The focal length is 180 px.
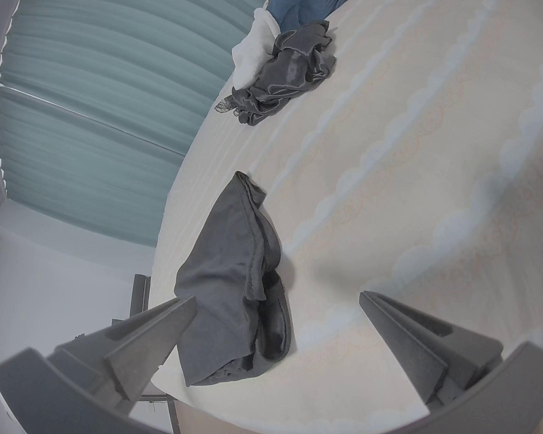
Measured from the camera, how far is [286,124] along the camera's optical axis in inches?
8.94

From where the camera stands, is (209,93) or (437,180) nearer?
(437,180)

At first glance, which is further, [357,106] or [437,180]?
[357,106]

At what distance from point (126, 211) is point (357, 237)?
2500 millimetres

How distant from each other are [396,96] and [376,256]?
12.8cm

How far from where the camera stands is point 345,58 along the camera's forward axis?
0.16m

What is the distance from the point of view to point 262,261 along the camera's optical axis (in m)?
0.16

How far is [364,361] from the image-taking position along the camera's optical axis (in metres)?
0.09

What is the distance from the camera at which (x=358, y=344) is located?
9.2cm

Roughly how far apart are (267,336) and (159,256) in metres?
1.02

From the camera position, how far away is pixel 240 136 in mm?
362

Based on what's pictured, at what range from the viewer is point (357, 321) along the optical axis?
0.10m

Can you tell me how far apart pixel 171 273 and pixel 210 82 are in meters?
1.43

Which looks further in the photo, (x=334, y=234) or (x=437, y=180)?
(x=334, y=234)

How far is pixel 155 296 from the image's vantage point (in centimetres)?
76.0

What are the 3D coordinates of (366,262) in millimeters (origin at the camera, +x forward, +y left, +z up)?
(105, -61, -30)

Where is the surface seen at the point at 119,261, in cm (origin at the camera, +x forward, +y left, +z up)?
(193.4, 203.5, -61.3)

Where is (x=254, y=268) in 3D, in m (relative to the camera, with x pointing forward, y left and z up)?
(0.150, 0.015, -0.044)

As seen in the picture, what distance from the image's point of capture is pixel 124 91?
0.98m

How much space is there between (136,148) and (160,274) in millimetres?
1327

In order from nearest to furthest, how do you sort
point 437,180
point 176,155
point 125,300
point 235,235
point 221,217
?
point 437,180, point 235,235, point 221,217, point 176,155, point 125,300

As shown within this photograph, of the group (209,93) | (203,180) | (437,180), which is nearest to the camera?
(437,180)

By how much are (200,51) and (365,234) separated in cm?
164.3
